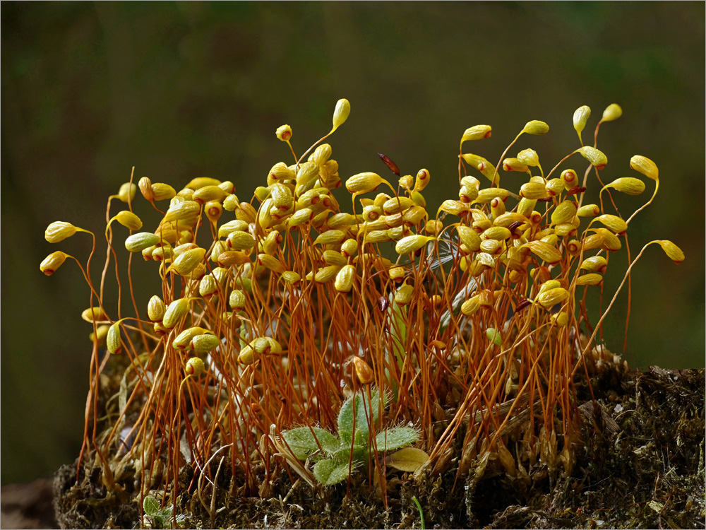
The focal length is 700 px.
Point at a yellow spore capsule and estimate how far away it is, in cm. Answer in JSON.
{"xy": [627, 185], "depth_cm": 4.7}
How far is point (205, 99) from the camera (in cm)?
6.9
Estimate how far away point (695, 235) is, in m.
0.062
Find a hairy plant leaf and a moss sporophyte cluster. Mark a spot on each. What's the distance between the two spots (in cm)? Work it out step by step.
Hairy plant leaf: at (359, 417), depth ≈ 5.0 cm
Moss sporophyte cluster: at (356, 317), depth ≈ 5.2 cm
Offset in the image plane ≈ 0.7 cm
Depth offset = 5.2 − 5.0 = 0.2 cm
Straight-line distance = √(offset in the image plane² + depth offset²) = √(0.7² + 0.2²) = 0.7 cm
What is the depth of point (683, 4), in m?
0.058
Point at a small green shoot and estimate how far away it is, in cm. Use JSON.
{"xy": [347, 439], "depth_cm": 4.9}
